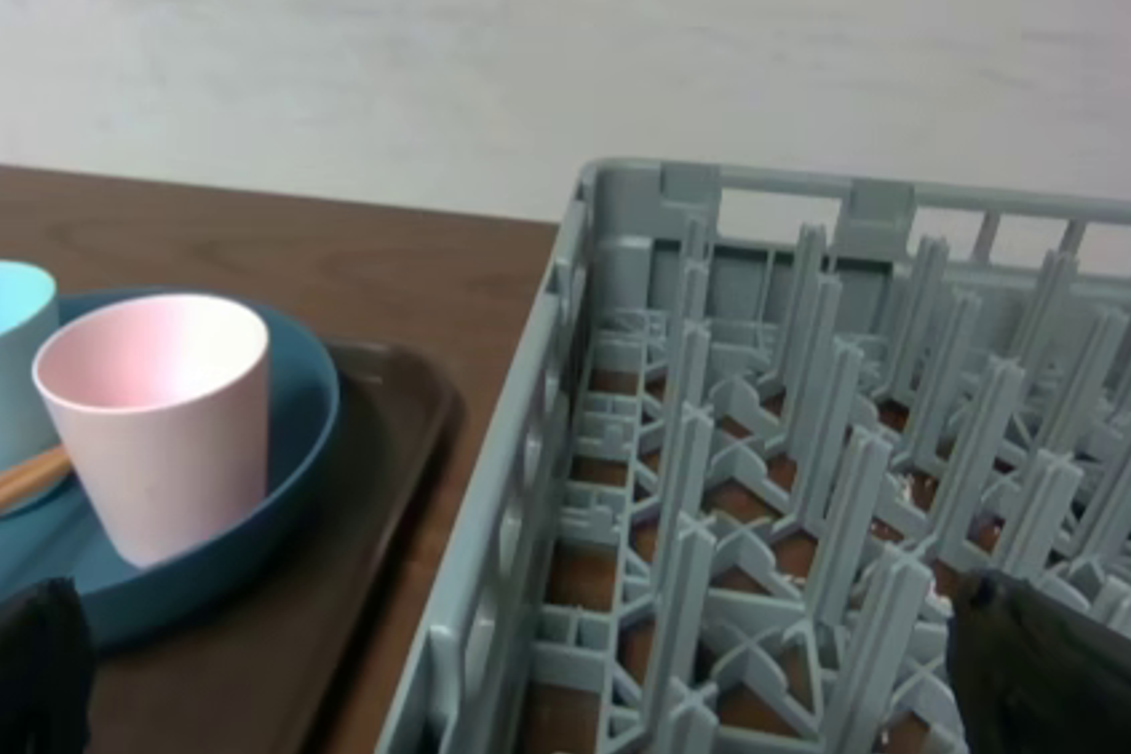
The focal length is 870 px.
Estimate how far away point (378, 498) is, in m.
0.367
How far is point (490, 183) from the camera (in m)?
0.625
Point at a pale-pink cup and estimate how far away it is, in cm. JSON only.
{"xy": [153, 367], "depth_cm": 32.4}
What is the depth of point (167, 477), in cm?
28.4
